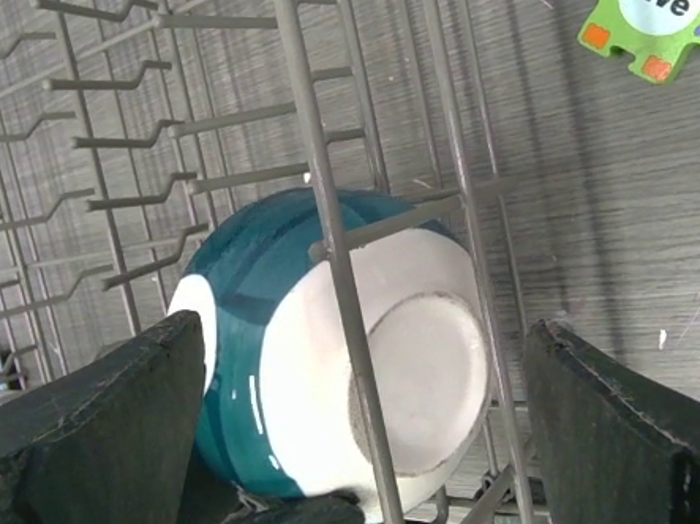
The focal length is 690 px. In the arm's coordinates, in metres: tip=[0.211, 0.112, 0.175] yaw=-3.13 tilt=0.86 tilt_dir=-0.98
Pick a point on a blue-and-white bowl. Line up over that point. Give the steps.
Blue-and-white bowl: pixel (283, 445)
Where the gripper would land: (579, 227)
Offset right in the image ~ -0.032 m
Offset up in the image ~ -0.041 m
Image right, in the arm's axes = (cos(yaw), sin(yaw)) = (cos(-3.13), sin(-3.13)) = (-1.000, -0.012)
Image up, in the arm's axes = (-sin(yaw), cos(yaw)) = (0.012, -1.000)
Move = offset right * image right + offset up * image up = -0.032 * (-1.000, -0.012) + (-0.041) * (0.012, -1.000) = (0.032, 0.041) m
New position = tip + move = (0.211, 0.112) + (0.032, 0.041) = (0.243, 0.153) m
Distance to move = sqrt(0.032**2 + 0.041**2) = 0.052 m
Lined up already (within 0.02 m)? 0.052 >= 0.02, so no
